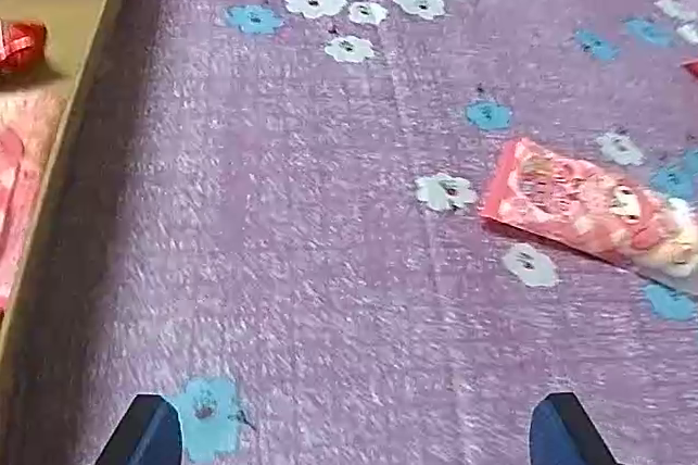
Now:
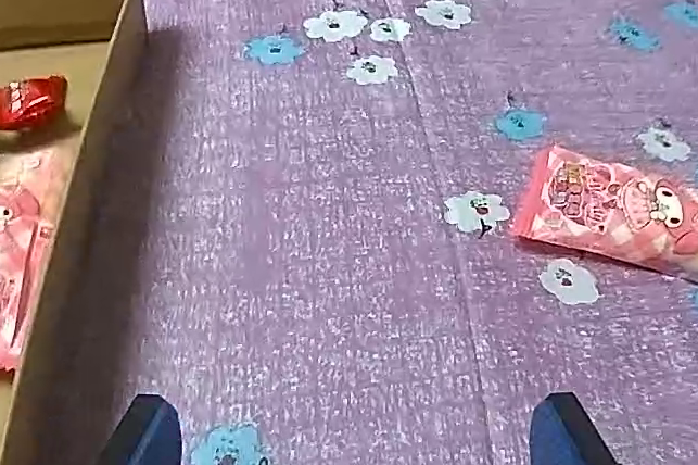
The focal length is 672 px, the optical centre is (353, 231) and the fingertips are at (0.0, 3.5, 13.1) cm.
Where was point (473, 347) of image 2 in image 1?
[441, 317]
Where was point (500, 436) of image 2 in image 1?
[466, 402]
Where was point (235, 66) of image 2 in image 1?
[215, 31]
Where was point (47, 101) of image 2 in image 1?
[30, 45]
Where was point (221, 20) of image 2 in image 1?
out of view
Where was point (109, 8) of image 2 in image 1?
out of view
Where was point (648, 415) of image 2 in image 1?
[600, 394]
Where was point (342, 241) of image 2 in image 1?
[318, 208]
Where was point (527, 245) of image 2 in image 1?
[494, 228]
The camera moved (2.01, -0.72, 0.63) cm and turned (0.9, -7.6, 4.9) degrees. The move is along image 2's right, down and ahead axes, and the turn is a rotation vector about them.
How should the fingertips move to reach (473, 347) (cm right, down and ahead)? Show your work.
In image 1: (441, 317)
Lens distortion: small
With the camera's turn undone = (441, 317) rotated by (-0.9, 7.6, -4.9) degrees = (542, 318)
Shift in x = 542 − 473 = 69 px
Pixels from centre = 542 − 353 = 189 px
Depth = (focal length × move right − pixels from centre × move ahead) / shift = (672 × 2.01 − 189 × 0.63) / 69 = (1350.72 − 119.07) / 69 = 1231.65 / 69 = 17.9 cm
Right of the camera = (x − centre x) × depth / focal length = (473 − 353) × 17.9 / 672 = 3.2 cm
Down from the camera = (y − centre y) × depth / focal length = (347 − 231) × 17.9 / 672 = 3.1 cm
From the fingertips = (right, down, depth) − fingertips = (3.2, 3.1, 17.9) − (0.0, 3.5, 13.1) = (3.2, -0.4, 4.8) cm
Between the fingers? no
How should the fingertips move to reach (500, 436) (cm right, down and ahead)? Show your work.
In image 1: (466, 402)
Lens distortion: small
With the camera's turn undone = (466, 402) rotated by (-0.9, 7.6, -4.9) degrees = (576, 405)
Shift in x = 576 − 500 = 76 px
Pixels from centre = 576 − 353 = 223 px
Depth = (focal length × move right − pixels from centre × move ahead) / shift = (672 × 2.01 − 223 × 0.63) / 76 = (1350.72 − 140.49) / 76 = 1210.23 / 76 = 15.9 cm
Right of the camera ≈ 3.7 cm
Down from the camera ≈ 5.1 cm
From the fingertips = (right, down, depth) − fingertips = (3.7, 5.1, 15.9) − (0.0, 3.5, 13.1) = (3.7, 1.6, 2.8) cm
Between the fingers? no
